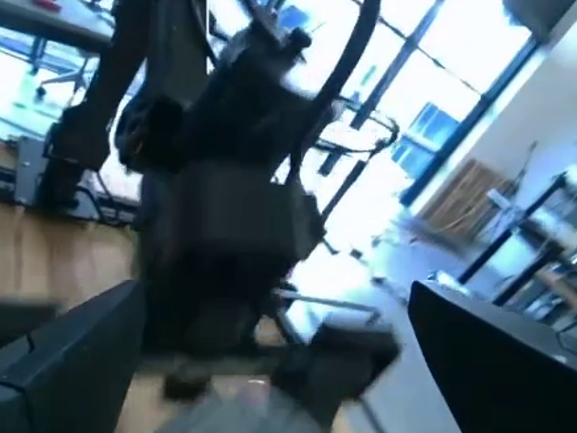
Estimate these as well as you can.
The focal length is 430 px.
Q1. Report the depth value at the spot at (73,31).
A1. The spot at (73,31) is at a depth of 1046 mm.

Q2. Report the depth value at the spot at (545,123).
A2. The spot at (545,123) is at a depth of 4905 mm.

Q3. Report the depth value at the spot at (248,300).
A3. The spot at (248,300) is at a depth of 171 mm.

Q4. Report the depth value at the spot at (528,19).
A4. The spot at (528,19) is at a depth of 4507 mm.

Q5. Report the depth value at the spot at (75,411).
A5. The spot at (75,411) is at a depth of 67 mm.

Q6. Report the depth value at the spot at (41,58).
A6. The spot at (41,58) is at a depth of 3174 mm.

